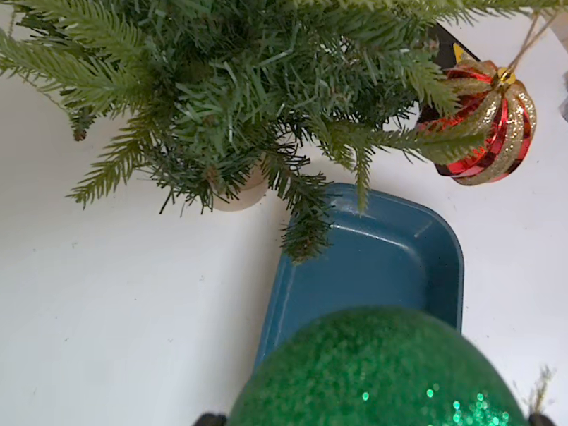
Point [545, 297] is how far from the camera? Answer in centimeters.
48.2
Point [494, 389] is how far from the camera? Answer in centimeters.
7.5
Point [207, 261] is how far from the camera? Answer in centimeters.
45.3
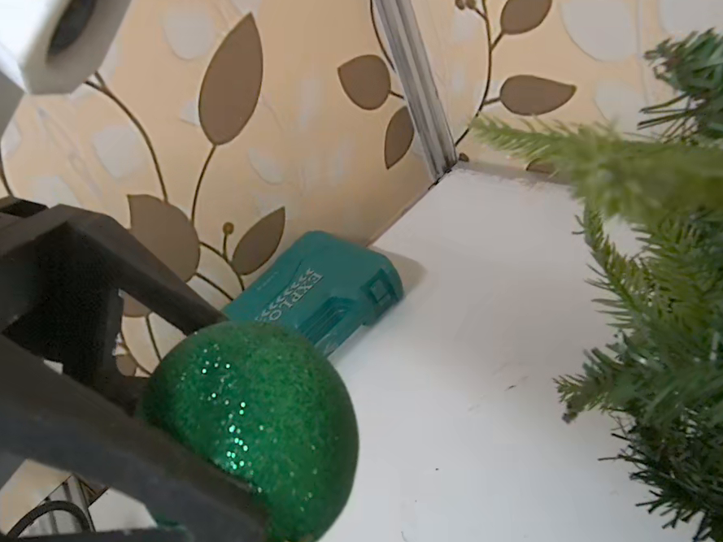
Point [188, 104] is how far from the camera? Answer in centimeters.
69.5
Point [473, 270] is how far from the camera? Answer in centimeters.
70.8
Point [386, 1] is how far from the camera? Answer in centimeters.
82.2
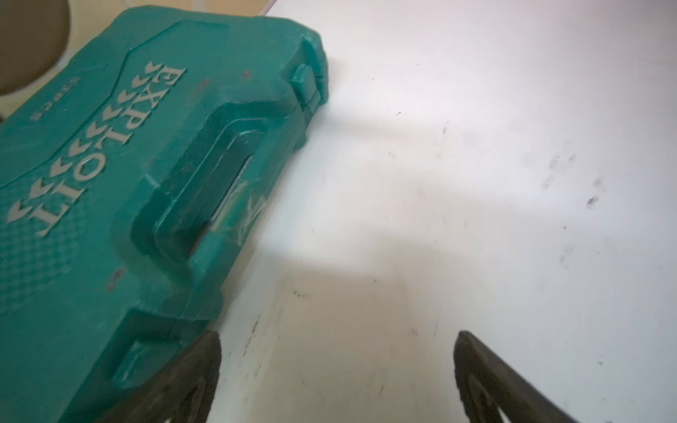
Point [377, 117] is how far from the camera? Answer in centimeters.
18.8
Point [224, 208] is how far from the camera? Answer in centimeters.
12.4
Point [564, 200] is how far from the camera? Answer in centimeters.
14.4
